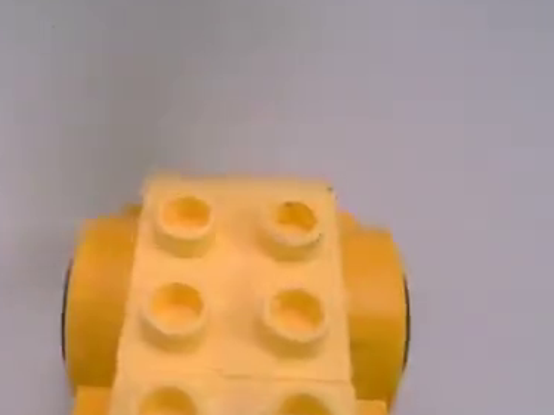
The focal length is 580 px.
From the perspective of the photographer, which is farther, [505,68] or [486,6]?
[486,6]

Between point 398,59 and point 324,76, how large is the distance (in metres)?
0.027

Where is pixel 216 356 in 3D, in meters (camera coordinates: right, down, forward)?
(-0.008, 0.020, 0.075)

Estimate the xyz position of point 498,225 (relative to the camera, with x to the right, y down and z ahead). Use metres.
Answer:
(0.056, 0.005, 0.152)

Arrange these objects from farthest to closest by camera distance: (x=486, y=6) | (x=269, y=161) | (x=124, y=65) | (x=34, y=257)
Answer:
(x=486, y=6)
(x=124, y=65)
(x=269, y=161)
(x=34, y=257)

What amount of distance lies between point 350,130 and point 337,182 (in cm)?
2.2

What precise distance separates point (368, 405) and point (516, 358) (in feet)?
0.167

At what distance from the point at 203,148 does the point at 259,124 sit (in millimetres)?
19

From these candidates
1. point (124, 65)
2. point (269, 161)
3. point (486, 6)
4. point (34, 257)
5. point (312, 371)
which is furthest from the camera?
point (486, 6)

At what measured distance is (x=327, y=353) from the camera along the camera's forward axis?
78 mm

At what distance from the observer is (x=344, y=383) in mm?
75

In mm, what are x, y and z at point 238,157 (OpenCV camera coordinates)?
(-11, -14, 161)

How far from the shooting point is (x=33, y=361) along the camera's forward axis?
0.114 m

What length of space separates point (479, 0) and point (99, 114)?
0.477 ft

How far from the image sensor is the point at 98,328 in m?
0.089

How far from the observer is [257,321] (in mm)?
80

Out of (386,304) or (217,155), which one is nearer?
(386,304)

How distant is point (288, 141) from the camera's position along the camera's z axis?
167 millimetres

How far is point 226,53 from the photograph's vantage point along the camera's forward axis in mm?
192

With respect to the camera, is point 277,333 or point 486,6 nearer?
point 277,333

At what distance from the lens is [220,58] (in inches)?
7.50

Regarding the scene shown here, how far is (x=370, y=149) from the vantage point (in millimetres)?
167

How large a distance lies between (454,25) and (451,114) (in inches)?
1.92
